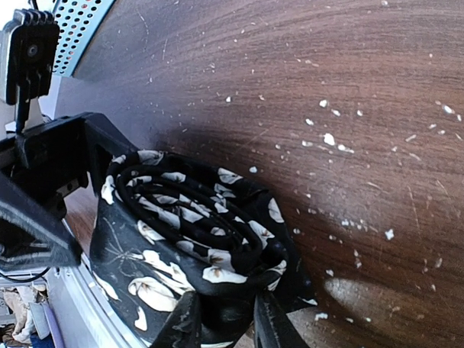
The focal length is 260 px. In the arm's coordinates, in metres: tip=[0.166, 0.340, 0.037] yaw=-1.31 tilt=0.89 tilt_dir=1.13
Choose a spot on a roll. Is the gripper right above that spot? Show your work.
Roll: at (197, 226)
Where the gripper would land: (227, 302)
Error right in the image ~ -0.009 m
Error up in the image ~ 0.030 m
Image right, in the arm's axes = (cos(yaw), sin(yaw)) = (cos(-1.31), sin(-1.31)) = (0.258, -0.966)
Image up, in the arm's axes = (-sin(yaw), cos(yaw)) = (0.966, 0.258)
Move = error right * image right + error up * image up = -0.009 * (0.258, -0.966) + 0.030 * (0.966, 0.258) = (0.027, 0.016) m
New position = tip + move = (0.166, 0.340) + (0.027, 0.016) = (0.193, 0.356) m
Length of the move = sqrt(0.027**2 + 0.016**2) = 0.031 m
Lined up (within 0.02 m)? 0.031 >= 0.02, so no
